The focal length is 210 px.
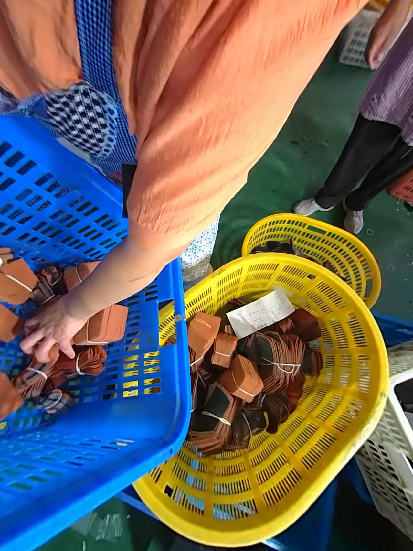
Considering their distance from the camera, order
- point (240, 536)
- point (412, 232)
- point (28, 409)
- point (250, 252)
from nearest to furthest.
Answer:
point (240, 536), point (28, 409), point (250, 252), point (412, 232)

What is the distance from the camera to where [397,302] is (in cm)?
123.7

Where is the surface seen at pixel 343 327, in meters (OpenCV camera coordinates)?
(0.385, 0.145, 0.590)

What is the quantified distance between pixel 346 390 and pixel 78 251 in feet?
2.482

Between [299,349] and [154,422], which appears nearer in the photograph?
[154,422]

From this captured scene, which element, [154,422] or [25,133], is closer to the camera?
[25,133]

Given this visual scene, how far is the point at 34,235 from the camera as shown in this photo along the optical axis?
44.0 centimetres

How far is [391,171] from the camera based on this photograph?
1.078 m

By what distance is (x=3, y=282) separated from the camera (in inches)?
17.51

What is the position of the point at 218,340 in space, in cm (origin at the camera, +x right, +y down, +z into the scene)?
(3.7, 19.1, 62.0)

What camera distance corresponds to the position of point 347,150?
1.053 m

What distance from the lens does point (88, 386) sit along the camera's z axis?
486 millimetres

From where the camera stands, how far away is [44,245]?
0.471 metres

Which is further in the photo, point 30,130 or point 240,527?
point 240,527

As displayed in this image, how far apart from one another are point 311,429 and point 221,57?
2.254ft

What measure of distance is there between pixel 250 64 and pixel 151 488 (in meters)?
0.607

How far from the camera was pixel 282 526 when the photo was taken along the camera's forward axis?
36.8 centimetres

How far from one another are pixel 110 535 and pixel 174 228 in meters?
1.303

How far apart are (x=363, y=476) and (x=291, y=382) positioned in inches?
16.33

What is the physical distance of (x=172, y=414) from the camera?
1.285 feet

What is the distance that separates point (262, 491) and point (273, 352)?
287 mm

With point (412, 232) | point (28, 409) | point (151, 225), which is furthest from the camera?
point (412, 232)

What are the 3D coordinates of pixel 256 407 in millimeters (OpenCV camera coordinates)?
(141, 370, 587)
